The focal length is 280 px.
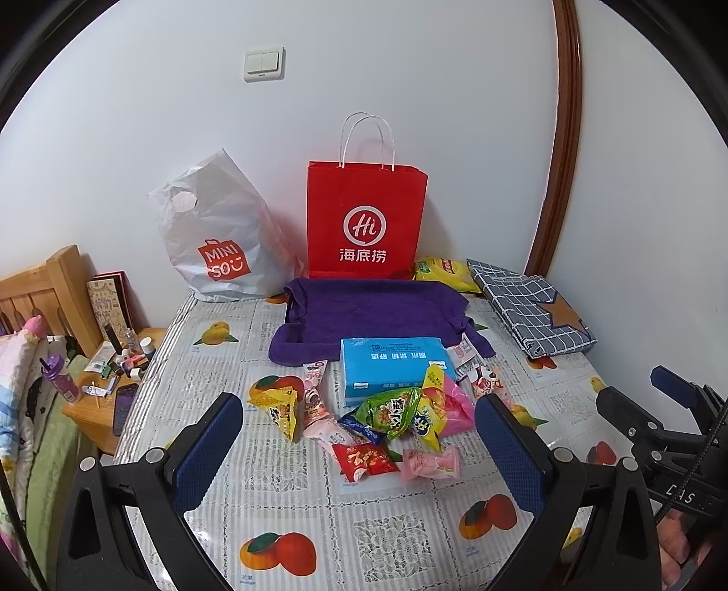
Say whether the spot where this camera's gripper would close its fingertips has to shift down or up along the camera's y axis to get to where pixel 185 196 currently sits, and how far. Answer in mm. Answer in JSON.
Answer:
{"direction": "up", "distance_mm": 229}

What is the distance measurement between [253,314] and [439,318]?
0.375 meters

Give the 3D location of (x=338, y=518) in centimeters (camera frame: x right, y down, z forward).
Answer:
(-2.3, 22.2, 24.8)

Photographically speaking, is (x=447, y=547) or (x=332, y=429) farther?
(x=332, y=429)

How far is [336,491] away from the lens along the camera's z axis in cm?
27.4

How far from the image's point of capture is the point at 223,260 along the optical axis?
49.7cm

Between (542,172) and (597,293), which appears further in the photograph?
(542,172)

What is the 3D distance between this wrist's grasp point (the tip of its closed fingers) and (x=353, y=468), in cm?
20.2

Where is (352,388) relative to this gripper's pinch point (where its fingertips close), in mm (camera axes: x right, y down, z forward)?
(-8, 57, 219)

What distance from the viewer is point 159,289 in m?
0.666

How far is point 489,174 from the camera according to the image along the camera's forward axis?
1.998ft

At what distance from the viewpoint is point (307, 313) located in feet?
1.763

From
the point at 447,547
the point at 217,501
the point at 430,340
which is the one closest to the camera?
the point at 447,547

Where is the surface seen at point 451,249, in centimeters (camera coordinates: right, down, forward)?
(25.4, -18.2, 72.5)

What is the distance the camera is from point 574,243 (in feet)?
1.967

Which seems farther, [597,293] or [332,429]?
[597,293]

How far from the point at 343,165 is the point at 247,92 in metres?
0.291

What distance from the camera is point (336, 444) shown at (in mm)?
307

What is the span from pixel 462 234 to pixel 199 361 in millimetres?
689

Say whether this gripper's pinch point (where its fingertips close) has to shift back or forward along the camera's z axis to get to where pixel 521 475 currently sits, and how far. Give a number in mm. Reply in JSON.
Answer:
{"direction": "back", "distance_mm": 65}

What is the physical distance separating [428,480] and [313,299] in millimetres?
413

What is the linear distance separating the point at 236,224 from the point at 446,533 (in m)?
0.555

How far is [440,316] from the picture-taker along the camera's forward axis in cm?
55.5

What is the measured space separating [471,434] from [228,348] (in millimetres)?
413

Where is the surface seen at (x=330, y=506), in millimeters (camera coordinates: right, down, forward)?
(-32, 212, 259)

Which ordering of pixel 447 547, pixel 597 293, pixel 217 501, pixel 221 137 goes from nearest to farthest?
pixel 447 547 < pixel 217 501 < pixel 221 137 < pixel 597 293

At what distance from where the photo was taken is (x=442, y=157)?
577 millimetres
